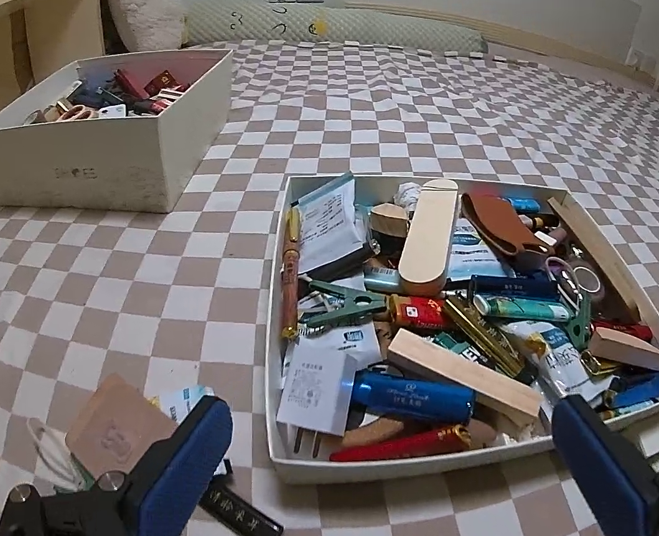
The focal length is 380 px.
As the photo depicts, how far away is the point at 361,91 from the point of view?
63.9 cm

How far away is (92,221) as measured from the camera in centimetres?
37.0

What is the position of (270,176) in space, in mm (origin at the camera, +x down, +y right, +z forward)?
(-110, -73, 449)

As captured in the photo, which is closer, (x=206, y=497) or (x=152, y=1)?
(x=206, y=497)

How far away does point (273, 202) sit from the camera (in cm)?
41.1

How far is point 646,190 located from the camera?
482 millimetres

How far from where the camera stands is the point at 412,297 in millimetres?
253

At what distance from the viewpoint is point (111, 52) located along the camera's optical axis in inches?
30.83

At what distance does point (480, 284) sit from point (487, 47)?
1.110 m

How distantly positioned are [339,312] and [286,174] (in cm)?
26.3

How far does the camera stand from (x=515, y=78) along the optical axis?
32.54 inches

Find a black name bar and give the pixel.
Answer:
(240, 514)

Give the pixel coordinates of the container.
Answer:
[293,461]

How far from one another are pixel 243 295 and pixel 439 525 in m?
0.226

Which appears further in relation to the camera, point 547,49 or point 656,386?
point 547,49

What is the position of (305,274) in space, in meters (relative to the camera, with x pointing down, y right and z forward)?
(0.005, -0.018, 0.284)

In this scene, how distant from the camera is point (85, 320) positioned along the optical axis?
273 mm

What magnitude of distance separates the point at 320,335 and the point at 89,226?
0.304 metres

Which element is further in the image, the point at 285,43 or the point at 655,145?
the point at 285,43
